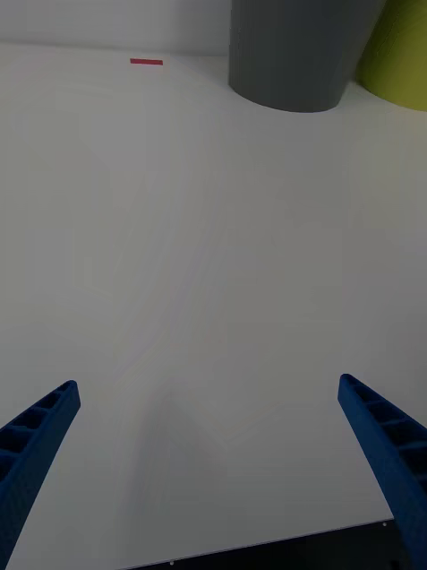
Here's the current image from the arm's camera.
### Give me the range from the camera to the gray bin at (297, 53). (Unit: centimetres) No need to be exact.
39 cm

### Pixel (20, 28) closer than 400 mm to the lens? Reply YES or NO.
NO

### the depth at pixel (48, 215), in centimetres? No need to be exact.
27 cm

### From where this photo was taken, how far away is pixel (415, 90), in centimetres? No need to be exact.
47 cm

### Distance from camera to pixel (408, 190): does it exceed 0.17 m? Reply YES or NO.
YES

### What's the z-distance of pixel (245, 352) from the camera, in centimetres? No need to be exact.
21 cm

